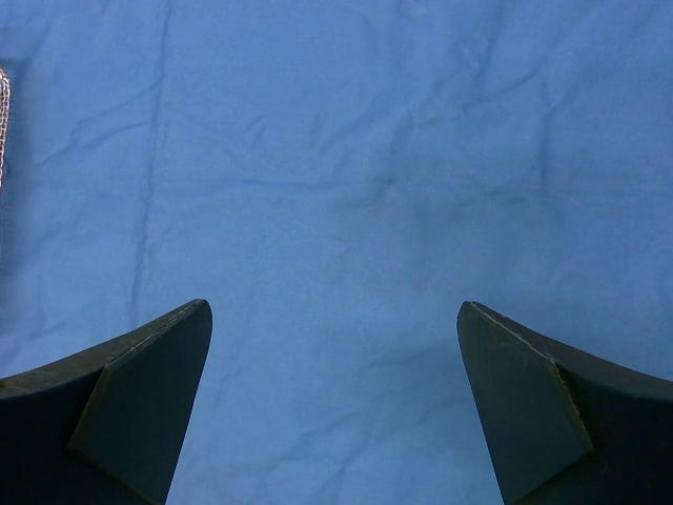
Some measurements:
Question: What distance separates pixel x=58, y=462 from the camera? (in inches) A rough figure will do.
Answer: 3 inches

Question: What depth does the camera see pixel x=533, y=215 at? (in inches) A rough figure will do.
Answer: 11 inches

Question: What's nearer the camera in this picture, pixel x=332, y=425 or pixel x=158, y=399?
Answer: pixel x=158, y=399

